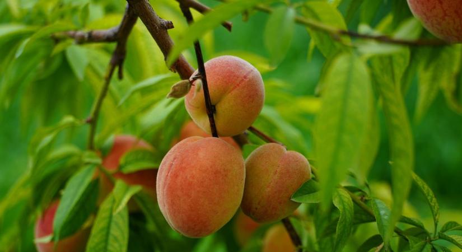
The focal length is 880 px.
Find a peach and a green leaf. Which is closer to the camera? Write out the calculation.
Peach: at (200, 185), depth: about 66.5 cm
Green leaf: at (396, 129), depth: about 55.8 cm
Comparison: 55.8 < 66.5
Closer: green leaf
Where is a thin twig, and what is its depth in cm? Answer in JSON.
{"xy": [357, 35], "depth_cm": 55.8}
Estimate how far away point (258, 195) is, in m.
0.711
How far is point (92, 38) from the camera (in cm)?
89.1
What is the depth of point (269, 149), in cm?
72.8
